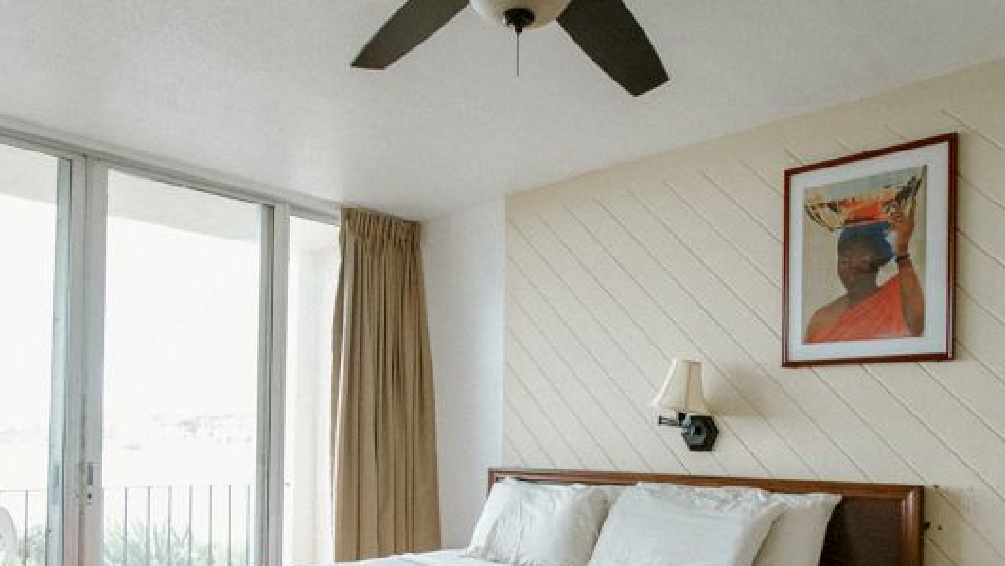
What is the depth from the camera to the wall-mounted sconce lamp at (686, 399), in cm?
332.4
